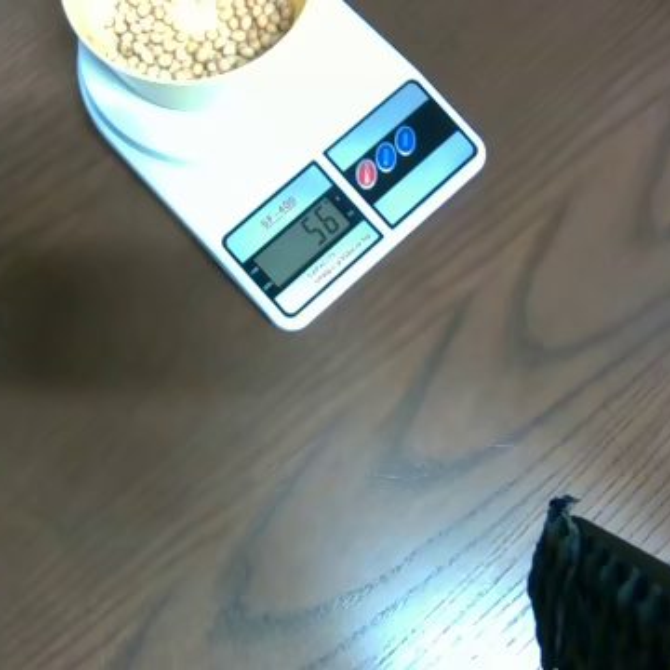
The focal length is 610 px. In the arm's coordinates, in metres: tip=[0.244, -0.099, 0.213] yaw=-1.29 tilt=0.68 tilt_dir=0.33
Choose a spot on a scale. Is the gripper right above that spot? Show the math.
Scale: pixel (302, 170)
Going straight down, the gripper lands at: (264, 496)
Gap right in the picture: about 0.020 m
Gap up in the picture: about 0.168 m
Picture right, in the arm's axes = (cos(yaw), sin(yaw)) = (cos(-1.29), sin(-1.29)) = (0.277, -0.961)
Picture up, in the arm's axes = (-sin(yaw), cos(yaw)) = (0.961, 0.277)
Move = gap right * picture right + gap up * picture up = 0.020 * (0.277, -0.961) + 0.168 * (0.961, 0.277) = (0.167, 0.027) m
Goal = tip + move = (0.244, -0.099) + (0.167, 0.027) = (0.411, -0.072) m
Distance to move = sqrt(0.167^2 + 0.027^2) = 0.169 m
Lined up (within 0.02 m)? 0.169 >= 0.02, so no
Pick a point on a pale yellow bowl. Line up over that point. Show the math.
Pale yellow bowl: pixel (190, 93)
Going straight down, the gripper lands at: (264, 496)
Gap right in the picture: about -0.034 m
Gap up in the picture: about 0.182 m
Picture right, in the arm's axes = (cos(yaw), sin(yaw)) = (cos(-1.29), sin(-1.29)) = (0.277, -0.961)
Picture up, in the arm's axes = (-sin(yaw), cos(yaw)) = (0.961, 0.277)
Move = gap right * picture right + gap up * picture up = -0.034 * (0.277, -0.961) + 0.182 * (0.961, 0.277) = (0.165, 0.083) m
Goal = tip + move = (0.244, -0.099) + (0.165, 0.083) = (0.409, -0.016) m
Distance to move = sqrt(0.165^2 + 0.083^2) = 0.185 m
Lined up to begin with (within 0.02 m)? 0.185 >= 0.02, so no
